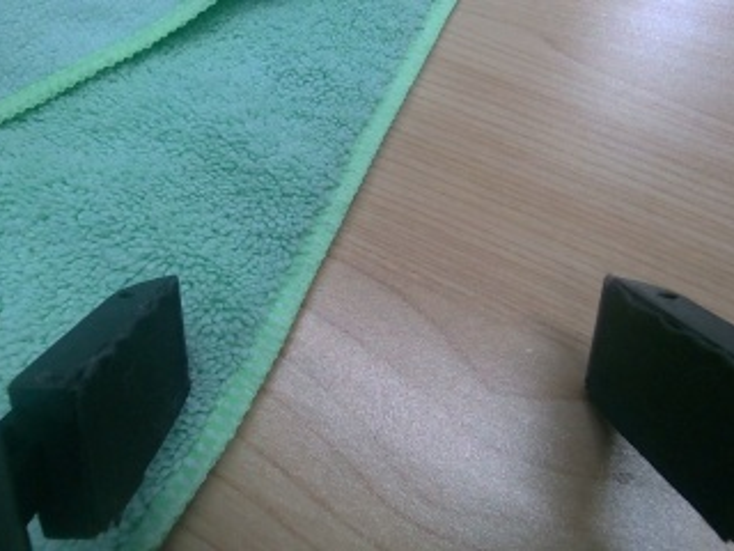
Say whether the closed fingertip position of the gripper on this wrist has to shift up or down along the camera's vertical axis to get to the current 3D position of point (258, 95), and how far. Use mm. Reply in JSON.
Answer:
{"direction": "up", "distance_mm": 53}

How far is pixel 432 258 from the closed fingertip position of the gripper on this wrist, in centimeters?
1.6

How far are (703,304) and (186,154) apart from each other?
0.396 feet

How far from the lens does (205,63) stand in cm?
13.5

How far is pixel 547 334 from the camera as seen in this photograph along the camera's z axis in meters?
0.11

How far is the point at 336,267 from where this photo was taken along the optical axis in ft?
0.37

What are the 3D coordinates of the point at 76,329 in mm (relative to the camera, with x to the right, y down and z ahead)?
(-42, 8, 69)

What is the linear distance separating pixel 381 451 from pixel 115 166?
0.09 metres

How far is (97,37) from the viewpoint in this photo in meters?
0.14

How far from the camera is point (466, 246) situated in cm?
11.7

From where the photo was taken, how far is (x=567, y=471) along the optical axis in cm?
9.5

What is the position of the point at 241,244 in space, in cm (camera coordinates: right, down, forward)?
(-2.6, -0.6, 10.1)

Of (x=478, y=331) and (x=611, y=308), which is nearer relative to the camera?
(x=611, y=308)

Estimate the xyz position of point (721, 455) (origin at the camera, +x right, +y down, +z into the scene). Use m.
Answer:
(0.045, 0.023, 0.065)

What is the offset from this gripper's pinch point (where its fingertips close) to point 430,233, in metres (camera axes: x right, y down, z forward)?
(0.011, -0.016, 0.006)

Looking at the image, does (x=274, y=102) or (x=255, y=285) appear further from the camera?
(x=274, y=102)

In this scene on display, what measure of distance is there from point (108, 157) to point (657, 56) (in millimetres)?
155

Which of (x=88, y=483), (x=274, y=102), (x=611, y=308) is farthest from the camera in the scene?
(x=274, y=102)

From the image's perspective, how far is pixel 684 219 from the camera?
12.3 cm

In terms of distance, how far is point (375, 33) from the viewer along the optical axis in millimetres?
149

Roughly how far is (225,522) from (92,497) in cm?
3.4

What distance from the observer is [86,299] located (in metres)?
0.09

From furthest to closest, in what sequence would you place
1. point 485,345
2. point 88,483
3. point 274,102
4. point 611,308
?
point 274,102
point 485,345
point 611,308
point 88,483

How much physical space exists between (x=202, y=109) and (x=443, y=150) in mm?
63

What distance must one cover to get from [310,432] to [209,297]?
0.03 m

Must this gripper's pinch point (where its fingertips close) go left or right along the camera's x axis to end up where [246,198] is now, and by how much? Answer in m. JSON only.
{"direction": "left", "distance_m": 0.030}

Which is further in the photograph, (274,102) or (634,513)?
(274,102)
